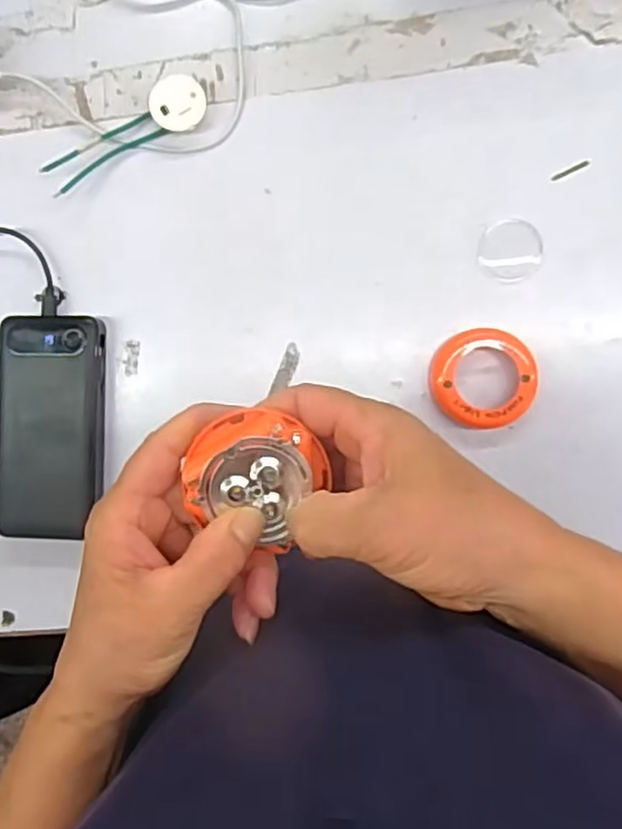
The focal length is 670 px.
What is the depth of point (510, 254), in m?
0.45
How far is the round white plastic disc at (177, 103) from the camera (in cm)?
48.0
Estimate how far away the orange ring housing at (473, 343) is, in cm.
44.6
